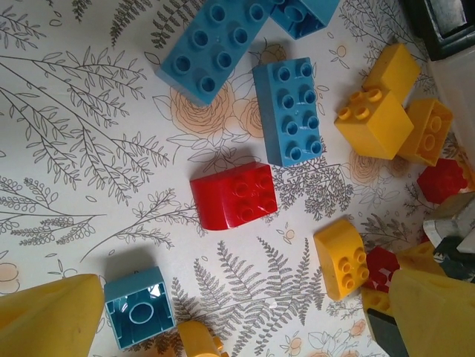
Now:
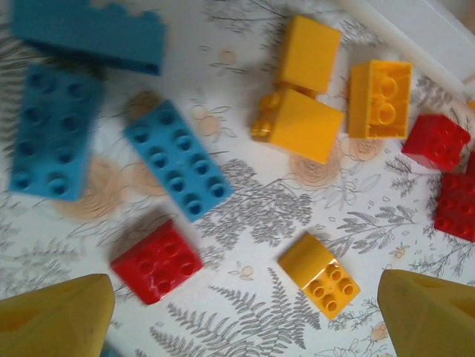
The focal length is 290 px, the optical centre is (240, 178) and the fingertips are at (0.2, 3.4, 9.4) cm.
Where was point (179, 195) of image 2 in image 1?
[288, 137]
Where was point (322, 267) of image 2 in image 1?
[354, 247]
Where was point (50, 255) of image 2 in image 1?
[143, 150]
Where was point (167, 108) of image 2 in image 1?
[309, 62]
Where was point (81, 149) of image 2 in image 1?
[236, 61]
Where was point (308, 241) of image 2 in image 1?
[343, 224]
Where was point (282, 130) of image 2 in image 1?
[376, 119]
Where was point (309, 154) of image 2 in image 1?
[386, 147]
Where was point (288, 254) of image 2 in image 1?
[324, 231]
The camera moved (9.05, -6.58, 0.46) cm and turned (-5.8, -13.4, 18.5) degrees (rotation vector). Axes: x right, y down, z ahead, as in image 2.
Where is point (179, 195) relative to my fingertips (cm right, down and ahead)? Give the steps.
Same point in image 1: (288, 137)
Lens distortion: small
With the camera's turn undone = (288, 137) rotated by (5.8, 13.4, -18.5) degrees = (340, 77)
Parallax in x = 340 - 179 = 161 px
Pixels from centre = 340 - 240 = 100 px
Depth = (focal length * move right - pixels from centre * move ahead) / parallax = (290 * 9.05 - 100 * 0.46) / 161 = (2624.5 - 46) / 161 = 2578.5 / 161 = 16.0 cm
Right of the camera = (x - centre x) * depth / focal length = (179 - 240) * 16.0 / 290 = -3.4 cm
Down from the camera = (y - centre y) * depth / focal length = (195 - 178) * 16.0 / 290 = 0.9 cm
From the fingertips = (right, down, depth) - fingertips = (-3.4, 0.9, 16.0) - (0.2, 3.4, 9.4) = (-3.6, -2.5, 6.6) cm
Would the fingertips close on that exact spot? no
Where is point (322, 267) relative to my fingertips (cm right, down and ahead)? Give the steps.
Same point in image 1: (354, 247)
Lens distortion: small
With the camera's turn undone = (354, 247) rotated by (5.8, 13.4, -18.5) degrees = (453, 168)
Parallax in x = 453 - 322 = 131 px
Pixels from centre = 453 - 240 = 213 px
Depth = (focal length * move right - pixels from centre * move ahead) / parallax = (290 * 9.05 - 213 * 0.46) / 131 = (2624.5 - 97.98) / 131 = 2526.52 / 131 = 19.3 cm
Right of the camera = (x - centre x) * depth / focal length = (322 - 240) * 19.3 / 290 = 5.5 cm
Down from the camera = (y - centre y) * depth / focal length = (267 - 178) * 19.3 / 290 = 5.9 cm
From the fingertips = (right, down, depth) - fingertips = (5.5, 5.9, 19.3) - (0.2, 3.4, 9.4) = (5.3, 2.5, 9.9) cm
Would the fingertips close on that exact spot? no
